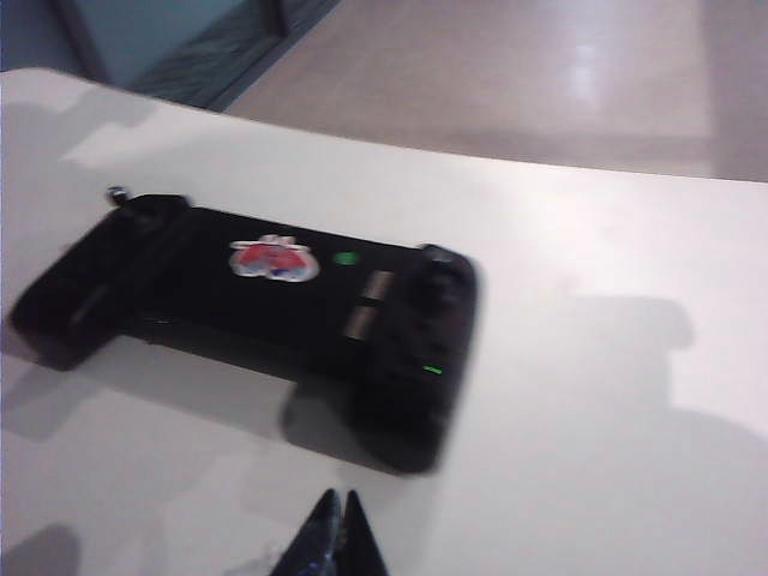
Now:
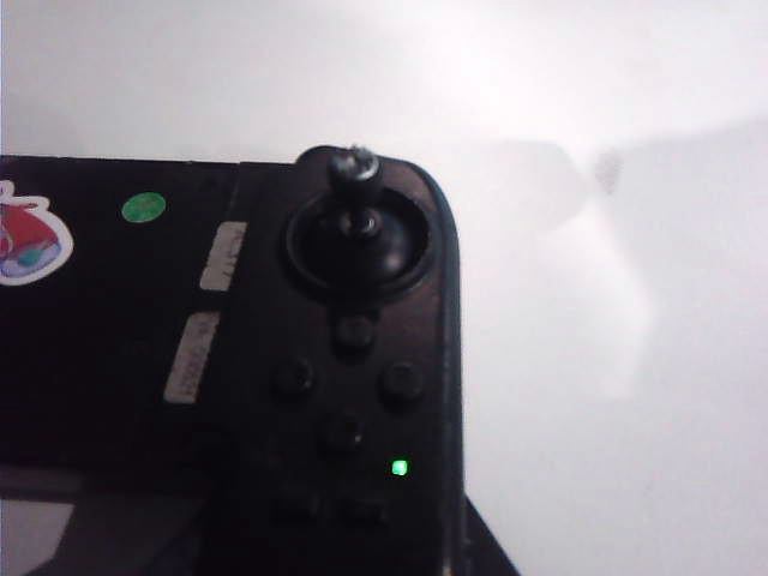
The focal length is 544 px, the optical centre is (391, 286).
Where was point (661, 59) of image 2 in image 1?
[647, 229]
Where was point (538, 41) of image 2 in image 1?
[574, 207]
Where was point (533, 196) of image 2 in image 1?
[542, 291]
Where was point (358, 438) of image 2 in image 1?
[417, 352]
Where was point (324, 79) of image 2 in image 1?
[444, 210]
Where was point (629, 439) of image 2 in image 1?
[552, 412]
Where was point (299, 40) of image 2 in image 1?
[436, 187]
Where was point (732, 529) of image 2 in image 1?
[591, 461]
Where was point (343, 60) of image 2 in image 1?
[457, 201]
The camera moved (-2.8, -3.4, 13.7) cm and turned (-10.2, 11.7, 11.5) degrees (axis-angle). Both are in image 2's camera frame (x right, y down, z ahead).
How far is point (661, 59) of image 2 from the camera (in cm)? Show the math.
Match in image 1: (647, 229)
Lens distortion: small
Corrected for the turn = (647, 229) rotated by (10.2, -11.7, -11.5) degrees = (504, 98)
Shift in x = 504 - 661 = -157 px
Pixels from centre = 504 - 391 = 113 px
Depth = (focal length * move right - pixels from centre * move ahead) / shift = (544 * (-2.8) - 113 * 13.7) / (-157) = (-1523.2 - 1548.1) / (-157) = -3071.3 / (-157) = 19.6 cm
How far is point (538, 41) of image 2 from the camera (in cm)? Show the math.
Match in image 1: (574, 207)
Lens distortion: small
Corrected for the turn = (574, 207) rotated by (10.2, -11.7, -11.5) degrees = (434, 86)
Shift in x = 434 - 538 = -104 px
Pixels from centre = 434 - 391 = 43 px
Depth = (focal length * move right - pixels from centre * move ahead) / shift = (544 * (-2.8) - 43 * 13.7) / (-104) = (-1523.2 - 589.1) / (-104) = -2112.3 / (-104) = 20.3 cm
